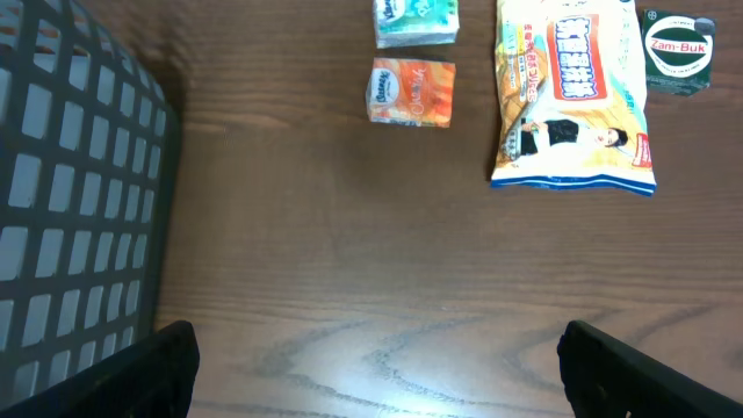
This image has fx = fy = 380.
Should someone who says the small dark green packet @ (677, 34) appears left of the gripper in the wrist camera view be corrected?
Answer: yes
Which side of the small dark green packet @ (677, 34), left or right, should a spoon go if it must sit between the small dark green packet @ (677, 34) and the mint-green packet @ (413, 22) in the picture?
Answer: left
